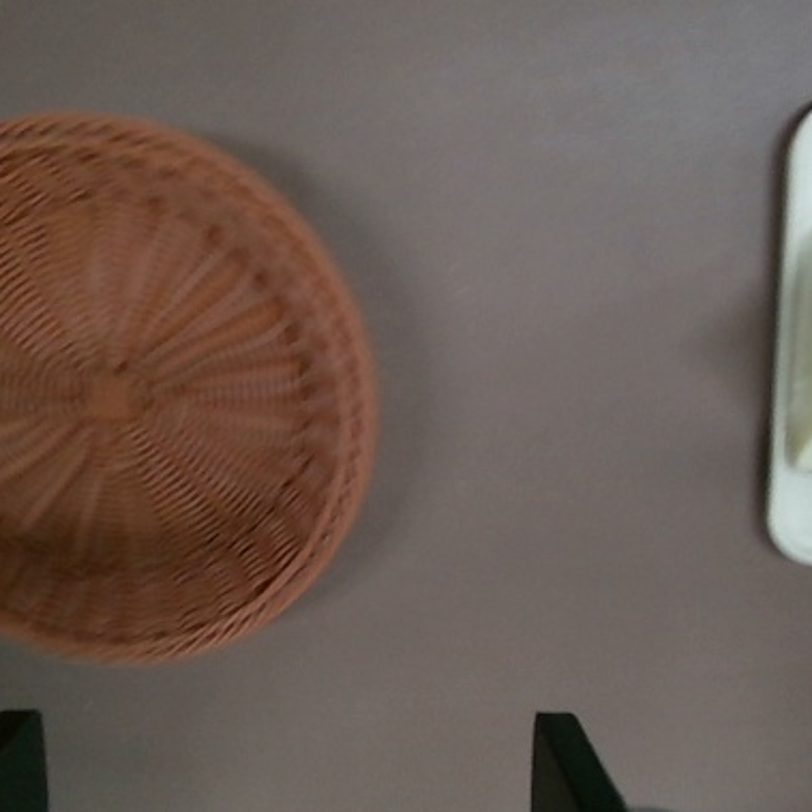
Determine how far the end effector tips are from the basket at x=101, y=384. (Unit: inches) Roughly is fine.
That's about 14 inches.
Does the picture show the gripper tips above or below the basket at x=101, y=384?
In the picture, the gripper tips are below the basket at x=101, y=384.
